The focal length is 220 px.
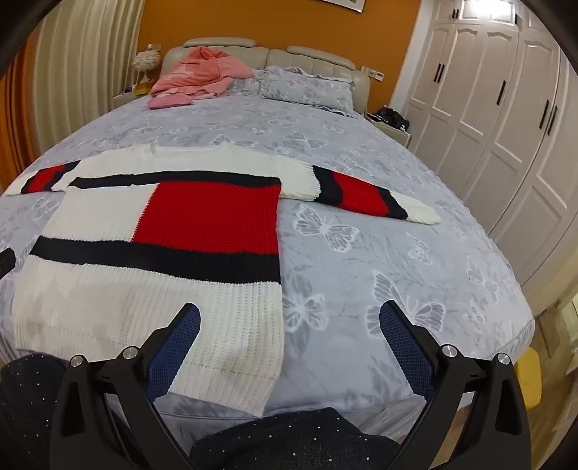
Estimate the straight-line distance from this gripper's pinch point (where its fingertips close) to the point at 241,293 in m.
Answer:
0.12

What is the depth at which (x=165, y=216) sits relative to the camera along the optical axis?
295 millimetres

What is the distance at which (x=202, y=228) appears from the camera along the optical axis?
293mm

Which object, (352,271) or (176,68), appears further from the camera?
(176,68)

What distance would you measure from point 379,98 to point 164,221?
7.904 ft

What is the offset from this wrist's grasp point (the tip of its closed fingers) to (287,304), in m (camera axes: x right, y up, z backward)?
(-0.005, -0.033, -0.117)

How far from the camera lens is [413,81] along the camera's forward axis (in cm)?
164.0

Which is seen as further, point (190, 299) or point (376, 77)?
point (376, 77)

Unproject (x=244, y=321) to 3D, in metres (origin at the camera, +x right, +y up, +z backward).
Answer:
(-0.045, -0.078, -0.209)

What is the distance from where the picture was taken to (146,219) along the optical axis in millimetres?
283

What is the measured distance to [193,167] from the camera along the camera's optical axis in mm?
422

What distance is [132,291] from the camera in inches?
7.90

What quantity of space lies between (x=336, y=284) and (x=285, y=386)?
0.483ft

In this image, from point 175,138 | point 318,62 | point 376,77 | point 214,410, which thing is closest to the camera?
point 214,410

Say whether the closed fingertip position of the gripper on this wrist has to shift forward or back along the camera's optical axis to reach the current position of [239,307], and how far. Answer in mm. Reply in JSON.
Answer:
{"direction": "forward", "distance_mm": 92}

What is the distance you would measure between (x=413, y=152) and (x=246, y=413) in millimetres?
2280

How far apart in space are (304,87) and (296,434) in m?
1.65

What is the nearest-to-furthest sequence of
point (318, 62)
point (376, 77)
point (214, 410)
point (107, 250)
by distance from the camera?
point (214, 410)
point (107, 250)
point (318, 62)
point (376, 77)

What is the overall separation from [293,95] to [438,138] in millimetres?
1256

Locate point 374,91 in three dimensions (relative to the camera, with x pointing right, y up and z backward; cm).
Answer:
(85.9, 155.3, -179.0)

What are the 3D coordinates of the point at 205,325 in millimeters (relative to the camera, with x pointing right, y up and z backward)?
(-83, -81, -198)

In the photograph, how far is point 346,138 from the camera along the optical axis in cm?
84.5

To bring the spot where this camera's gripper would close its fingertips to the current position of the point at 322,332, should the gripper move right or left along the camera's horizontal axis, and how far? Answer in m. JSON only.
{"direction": "right", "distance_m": 0.033}

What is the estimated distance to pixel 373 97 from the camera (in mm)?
1835

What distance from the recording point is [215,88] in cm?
108.0

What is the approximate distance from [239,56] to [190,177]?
5.428 feet

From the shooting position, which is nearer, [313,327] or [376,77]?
[313,327]
